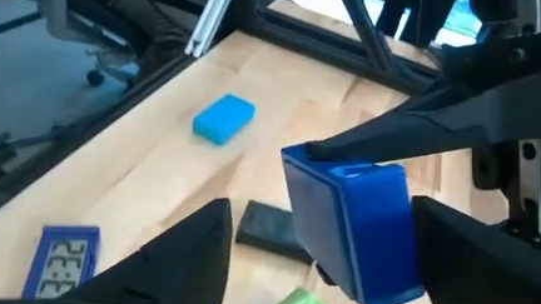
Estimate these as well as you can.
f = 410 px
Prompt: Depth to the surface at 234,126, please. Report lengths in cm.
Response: 40.6 cm.

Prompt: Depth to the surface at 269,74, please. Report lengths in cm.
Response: 51.8 cm.

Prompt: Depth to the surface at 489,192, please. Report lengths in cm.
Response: 42.2 cm.

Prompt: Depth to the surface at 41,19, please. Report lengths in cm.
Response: 214.7 cm.

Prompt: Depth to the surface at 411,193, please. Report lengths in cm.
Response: 39.9 cm.

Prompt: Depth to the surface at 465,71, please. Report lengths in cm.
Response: 14.4 cm.

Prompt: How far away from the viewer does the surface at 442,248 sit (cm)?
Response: 8.6 cm.

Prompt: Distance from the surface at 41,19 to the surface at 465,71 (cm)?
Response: 246.0 cm.

